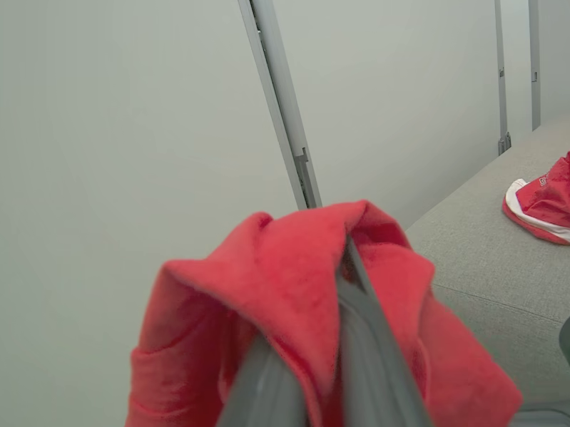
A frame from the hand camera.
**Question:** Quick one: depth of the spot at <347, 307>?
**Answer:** 7.5cm.

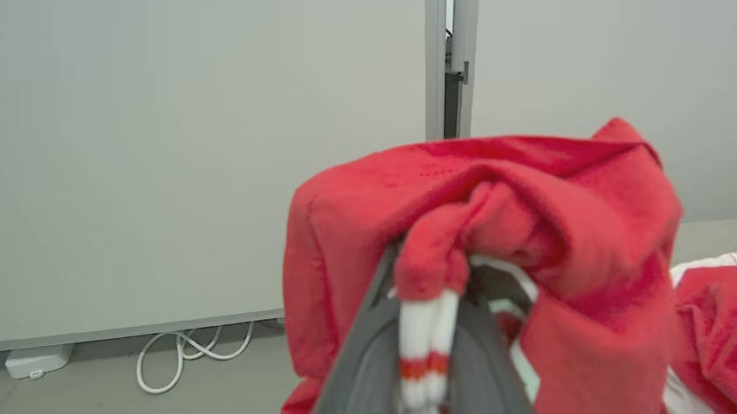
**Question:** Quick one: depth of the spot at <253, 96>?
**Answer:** 65.5cm.

